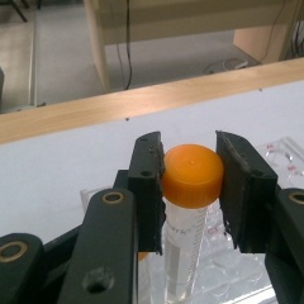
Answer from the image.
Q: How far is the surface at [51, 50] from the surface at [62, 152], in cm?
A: 227.5 cm.
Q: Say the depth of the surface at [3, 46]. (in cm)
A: 236.6 cm.
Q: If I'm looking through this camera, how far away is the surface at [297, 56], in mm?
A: 1721 mm.
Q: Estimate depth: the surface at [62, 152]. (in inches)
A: 12.0 in.
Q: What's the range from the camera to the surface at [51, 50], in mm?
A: 2288 mm.
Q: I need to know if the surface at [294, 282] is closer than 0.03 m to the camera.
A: No.
